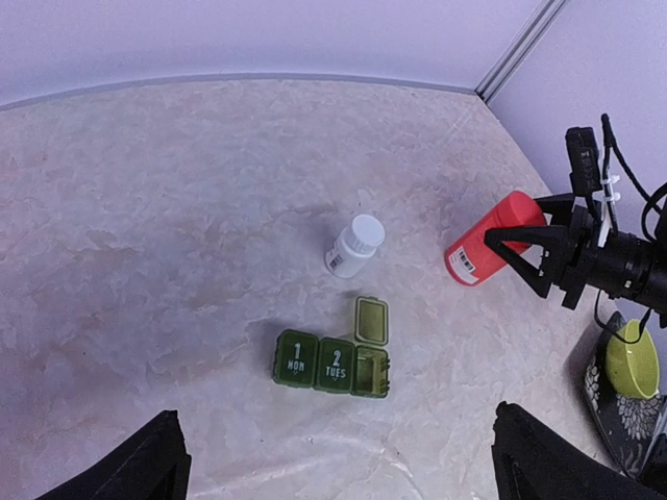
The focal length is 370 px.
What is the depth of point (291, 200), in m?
0.352
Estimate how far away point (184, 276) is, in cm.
27.6
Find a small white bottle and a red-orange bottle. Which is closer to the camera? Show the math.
Small white bottle: at (357, 242), depth ~ 28.5 cm
Red-orange bottle: at (471, 260), depth ~ 35.4 cm
Compare the depths: 28.5 < 35.4
Answer: small white bottle
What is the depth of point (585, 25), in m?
0.477
